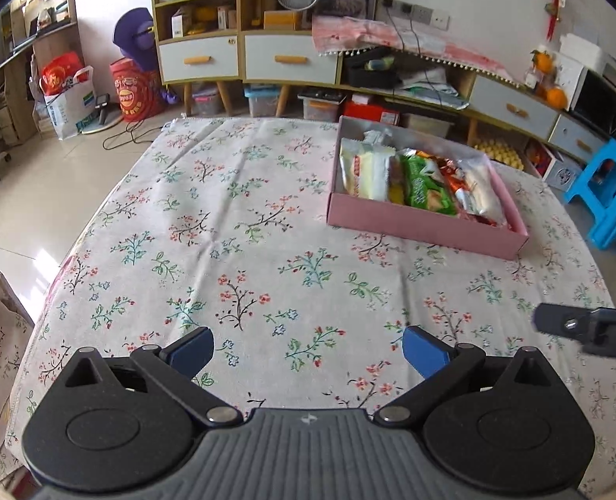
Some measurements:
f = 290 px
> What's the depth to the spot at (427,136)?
approximately 411 millimeters
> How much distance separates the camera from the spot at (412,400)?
approximately 64 millimeters
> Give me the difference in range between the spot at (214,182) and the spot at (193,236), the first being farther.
approximately 62 millimeters
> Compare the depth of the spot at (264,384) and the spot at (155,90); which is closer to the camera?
the spot at (264,384)
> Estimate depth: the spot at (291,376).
approximately 216 millimeters
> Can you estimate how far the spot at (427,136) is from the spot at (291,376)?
approximately 395 millimeters
